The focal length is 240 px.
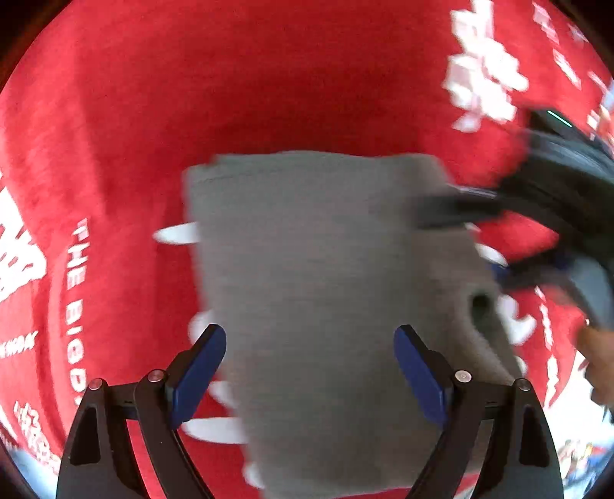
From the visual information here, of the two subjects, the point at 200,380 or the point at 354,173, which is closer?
the point at 200,380

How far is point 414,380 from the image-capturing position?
3.30 inches

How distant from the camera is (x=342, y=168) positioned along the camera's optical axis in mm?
223

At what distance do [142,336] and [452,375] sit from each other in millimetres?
253

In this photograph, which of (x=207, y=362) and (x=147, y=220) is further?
(x=147, y=220)

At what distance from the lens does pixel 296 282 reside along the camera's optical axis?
19.3cm

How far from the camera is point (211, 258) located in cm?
19.8

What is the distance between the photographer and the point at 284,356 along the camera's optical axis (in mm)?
173

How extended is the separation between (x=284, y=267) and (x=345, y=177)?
10.6cm

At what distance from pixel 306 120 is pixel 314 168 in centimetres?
5.3

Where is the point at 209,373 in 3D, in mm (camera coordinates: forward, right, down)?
(91, -44, 51)

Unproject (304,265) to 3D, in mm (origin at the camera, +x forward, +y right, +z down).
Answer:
(197, -3, 4)

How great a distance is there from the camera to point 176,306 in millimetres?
198

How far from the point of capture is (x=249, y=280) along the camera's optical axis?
0.193 metres

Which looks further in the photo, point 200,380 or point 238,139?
point 238,139

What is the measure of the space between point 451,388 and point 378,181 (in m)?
0.197

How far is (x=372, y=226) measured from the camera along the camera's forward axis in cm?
20.7

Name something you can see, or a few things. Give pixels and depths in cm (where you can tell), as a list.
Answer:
- grey garment [315,268]: 19.6 cm
- red printed cloth [268,96]
